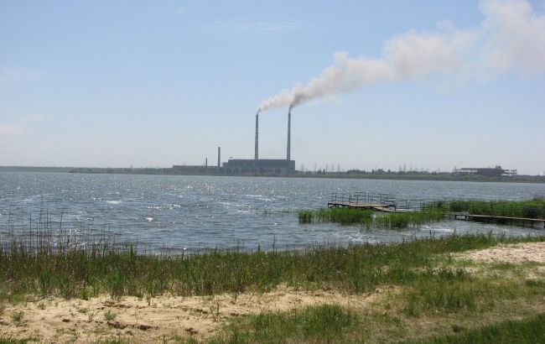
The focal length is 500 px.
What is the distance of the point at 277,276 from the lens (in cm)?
1533

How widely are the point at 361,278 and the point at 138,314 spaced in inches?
264

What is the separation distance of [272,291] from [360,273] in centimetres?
331

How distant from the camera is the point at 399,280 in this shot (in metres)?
14.9

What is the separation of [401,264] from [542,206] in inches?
1505

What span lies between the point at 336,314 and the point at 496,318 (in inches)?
136

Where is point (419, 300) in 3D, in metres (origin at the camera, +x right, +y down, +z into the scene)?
(3.60, 3.15, 12.13)

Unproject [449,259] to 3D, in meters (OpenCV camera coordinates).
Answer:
(6.76, 3.34, 18.89)

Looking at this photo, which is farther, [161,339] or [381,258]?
[381,258]

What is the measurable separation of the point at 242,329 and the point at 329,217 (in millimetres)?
37121

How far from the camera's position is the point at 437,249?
22.0 metres

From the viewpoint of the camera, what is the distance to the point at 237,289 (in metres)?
13.8

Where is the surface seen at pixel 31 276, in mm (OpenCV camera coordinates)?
(-7269, 3148, 14938)

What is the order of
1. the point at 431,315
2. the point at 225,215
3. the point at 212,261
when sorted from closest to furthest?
the point at 431,315
the point at 212,261
the point at 225,215

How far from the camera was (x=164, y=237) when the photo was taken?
33156 mm

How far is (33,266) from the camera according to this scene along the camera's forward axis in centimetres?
1562

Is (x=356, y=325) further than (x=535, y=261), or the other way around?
(x=535, y=261)

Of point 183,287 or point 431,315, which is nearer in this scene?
point 431,315

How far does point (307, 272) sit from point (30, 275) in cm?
849

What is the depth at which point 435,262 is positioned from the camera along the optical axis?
18500 mm

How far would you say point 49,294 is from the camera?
1295 cm

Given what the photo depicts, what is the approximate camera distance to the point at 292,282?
14.8 m

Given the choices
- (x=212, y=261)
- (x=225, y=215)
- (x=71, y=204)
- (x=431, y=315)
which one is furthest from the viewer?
(x=71, y=204)
